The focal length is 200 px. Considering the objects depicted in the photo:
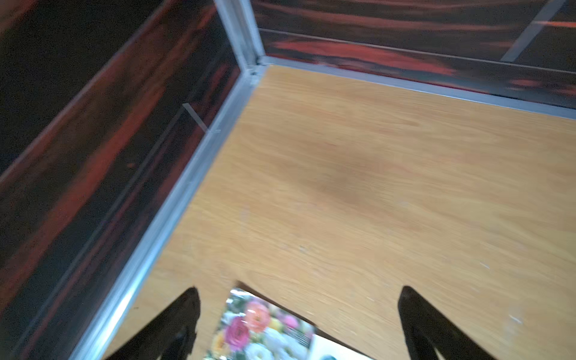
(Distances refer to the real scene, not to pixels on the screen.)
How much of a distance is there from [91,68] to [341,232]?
0.37m

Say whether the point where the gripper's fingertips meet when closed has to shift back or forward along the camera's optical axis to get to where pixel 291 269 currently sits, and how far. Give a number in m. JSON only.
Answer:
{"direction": "forward", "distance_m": 0.179}

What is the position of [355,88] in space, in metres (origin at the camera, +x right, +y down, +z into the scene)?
(0.117, -0.165, 0.382)

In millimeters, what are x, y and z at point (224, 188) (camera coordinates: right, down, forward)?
(-116, 11, 336)

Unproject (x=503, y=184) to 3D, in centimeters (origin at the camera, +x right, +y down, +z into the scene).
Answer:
(29.0, 0.4, 27.9)

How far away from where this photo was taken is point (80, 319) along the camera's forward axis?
0.31 meters

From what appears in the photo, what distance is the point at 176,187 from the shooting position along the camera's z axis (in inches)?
15.30

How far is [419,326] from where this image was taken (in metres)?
0.07

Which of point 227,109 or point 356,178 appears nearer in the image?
point 356,178

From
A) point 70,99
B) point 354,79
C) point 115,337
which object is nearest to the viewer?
point 70,99

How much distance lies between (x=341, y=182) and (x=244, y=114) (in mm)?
227

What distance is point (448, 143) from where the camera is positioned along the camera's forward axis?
1.030 feet

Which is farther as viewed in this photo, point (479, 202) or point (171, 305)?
point (479, 202)

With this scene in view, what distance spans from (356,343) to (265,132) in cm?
32.0

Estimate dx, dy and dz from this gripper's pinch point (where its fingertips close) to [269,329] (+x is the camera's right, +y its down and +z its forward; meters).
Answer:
(-0.030, 0.122, 0.156)

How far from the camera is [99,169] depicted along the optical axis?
0.920ft

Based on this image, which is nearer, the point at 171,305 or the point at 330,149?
the point at 171,305

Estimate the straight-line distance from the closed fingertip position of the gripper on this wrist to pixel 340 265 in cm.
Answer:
19.1

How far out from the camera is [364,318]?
9.57 inches

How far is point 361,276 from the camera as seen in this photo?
260mm

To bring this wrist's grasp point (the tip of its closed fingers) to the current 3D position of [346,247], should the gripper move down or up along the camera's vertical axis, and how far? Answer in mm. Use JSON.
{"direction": "down", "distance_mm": 34}

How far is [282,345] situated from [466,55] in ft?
1.47

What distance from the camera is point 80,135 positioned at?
253 mm

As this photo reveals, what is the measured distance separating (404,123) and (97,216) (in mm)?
495

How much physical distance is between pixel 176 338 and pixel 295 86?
1.329 feet

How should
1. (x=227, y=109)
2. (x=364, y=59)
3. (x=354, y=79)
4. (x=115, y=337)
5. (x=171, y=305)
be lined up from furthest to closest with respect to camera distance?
(x=227, y=109), (x=354, y=79), (x=364, y=59), (x=115, y=337), (x=171, y=305)

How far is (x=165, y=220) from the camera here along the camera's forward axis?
36.4cm
